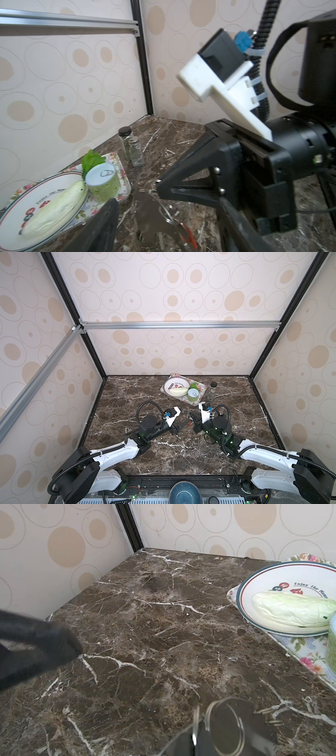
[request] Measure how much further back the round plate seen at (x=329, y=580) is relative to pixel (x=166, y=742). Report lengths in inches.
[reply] 3.0 inches
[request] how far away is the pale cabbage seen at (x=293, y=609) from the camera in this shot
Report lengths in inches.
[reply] 13.1 inches
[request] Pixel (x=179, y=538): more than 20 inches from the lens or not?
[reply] Yes
